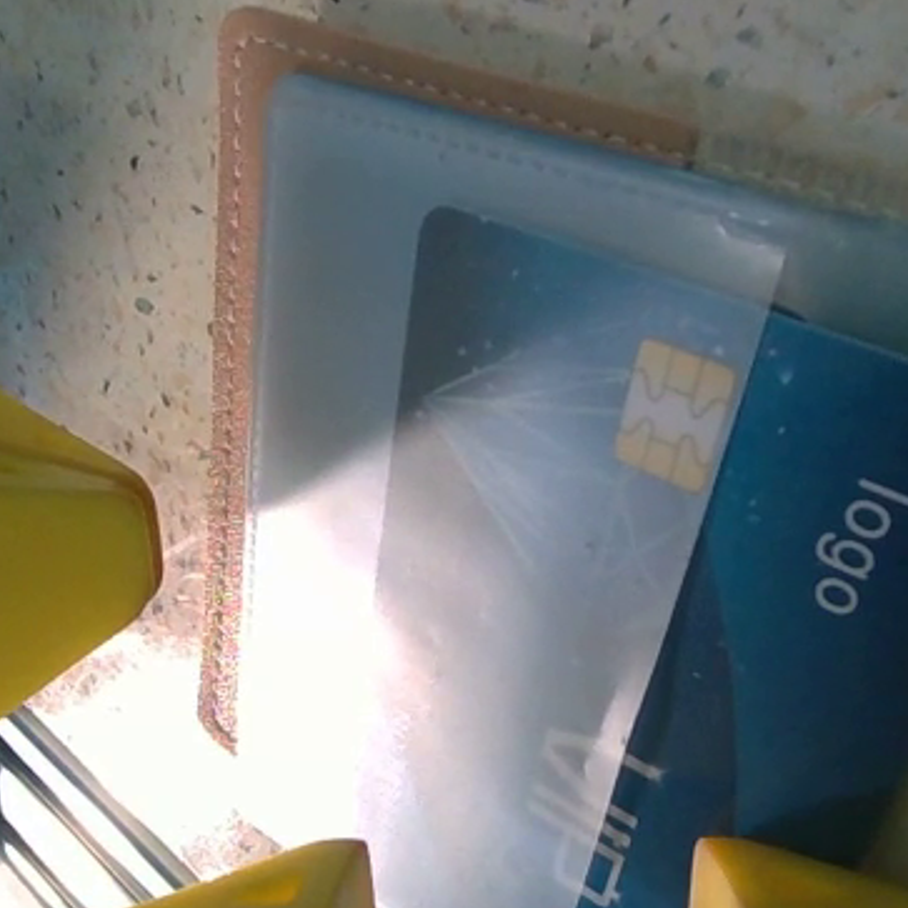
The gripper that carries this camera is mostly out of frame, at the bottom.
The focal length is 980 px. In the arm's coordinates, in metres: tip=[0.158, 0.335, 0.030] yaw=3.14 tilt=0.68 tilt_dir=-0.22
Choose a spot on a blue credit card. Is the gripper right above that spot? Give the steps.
Blue credit card: pixel (851, 641)
Spot straight below the gripper: (587, 841)
Error right in the image ~ 0.025 m
Error up in the image ~ 0.029 m
Image right, in the arm's axes = (cos(yaw), sin(yaw)) = (cos(3.14), sin(3.14)) = (-1.000, 0.002)
Image up, in the arm's axes = (-sin(yaw), cos(yaw)) = (-0.002, -1.000)
Move = error right * image right + error up * image up = 0.025 * (-1.000, 0.002) + 0.029 * (-0.002, -1.000) = (-0.025, -0.029) m
Goal = tip + move = (0.158, 0.335) + (-0.025, -0.029) = (0.133, 0.306) m
Distance to move = sqrt((-0.025)**2 + (-0.029)**2) = 0.038 m
Lined up (within 0.02 m)? 0.038 >= 0.02, so no
